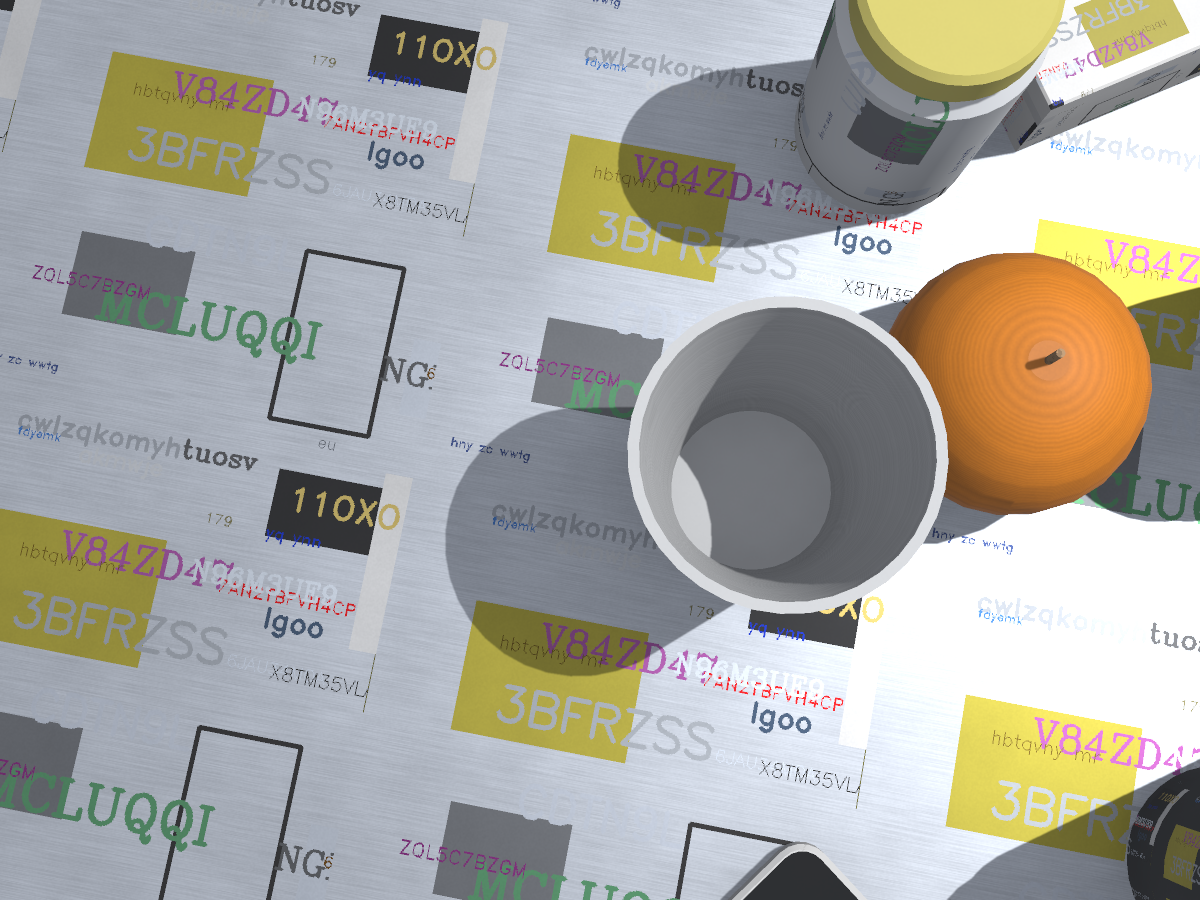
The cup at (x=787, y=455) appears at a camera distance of 45 centimeters.
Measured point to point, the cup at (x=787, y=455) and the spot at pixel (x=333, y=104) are 20 centimeters apart.
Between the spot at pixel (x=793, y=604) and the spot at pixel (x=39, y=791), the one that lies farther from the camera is the spot at pixel (x=39, y=791).
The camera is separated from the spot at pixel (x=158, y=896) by 44 centimeters.
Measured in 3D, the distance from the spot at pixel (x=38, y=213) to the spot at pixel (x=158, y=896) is 23 centimeters.
